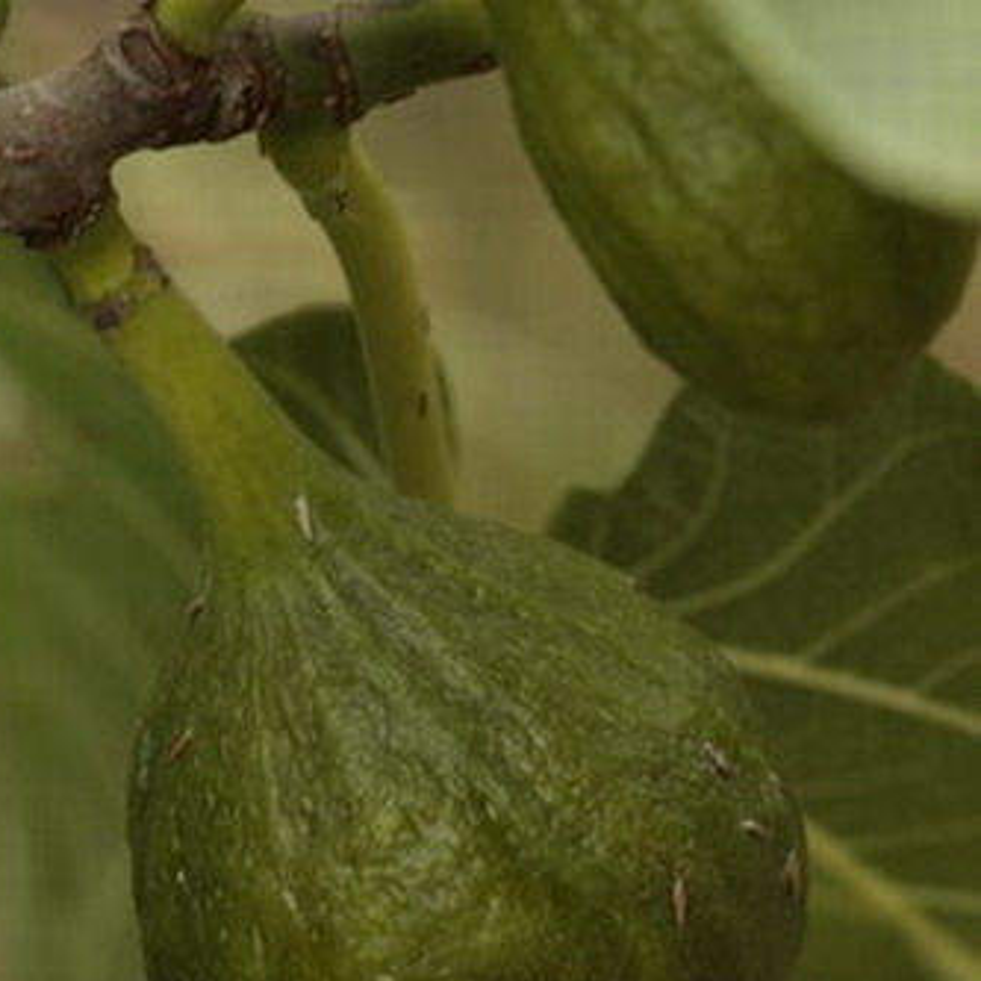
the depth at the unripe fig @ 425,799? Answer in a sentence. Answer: It's roughly 0.328 meters from the lens.
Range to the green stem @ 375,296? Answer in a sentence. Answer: That's 0.359 meters.
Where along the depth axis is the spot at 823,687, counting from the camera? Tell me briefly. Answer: Depth: 0.411 meters.
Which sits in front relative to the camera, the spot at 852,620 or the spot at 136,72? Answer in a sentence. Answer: Pretty sure it's the spot at 136,72.
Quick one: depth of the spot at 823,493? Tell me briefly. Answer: 0.403 meters.
